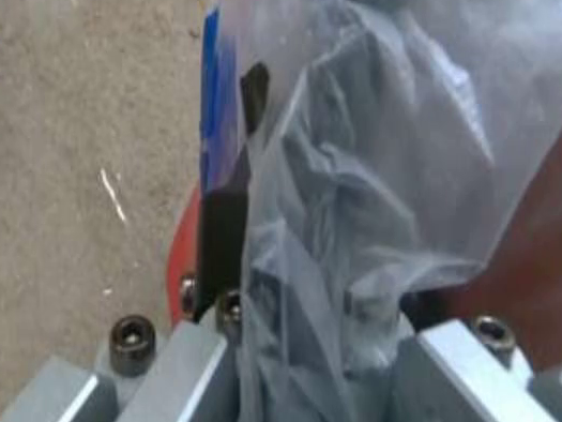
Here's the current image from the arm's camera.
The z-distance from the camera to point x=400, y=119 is 8.5 centimetres.
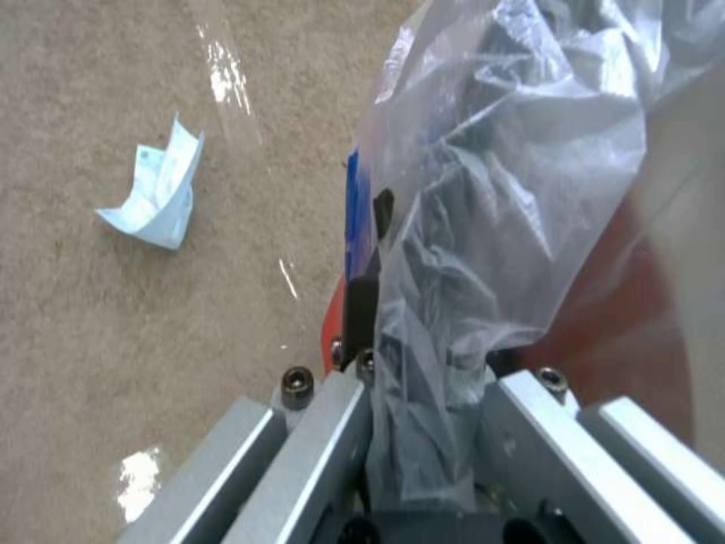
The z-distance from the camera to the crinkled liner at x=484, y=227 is 8.2 centimetres.
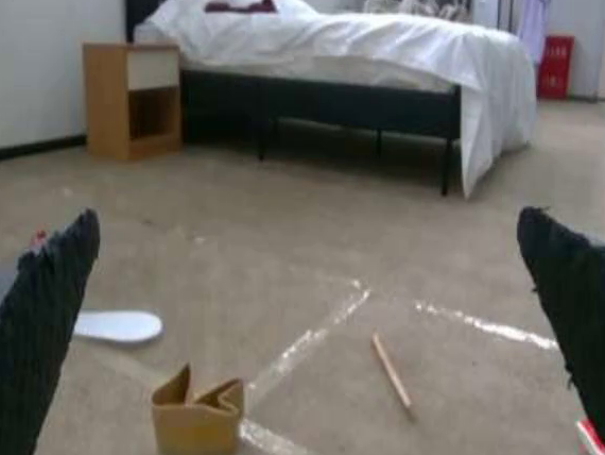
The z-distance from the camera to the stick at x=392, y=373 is 101.1 centimetres.
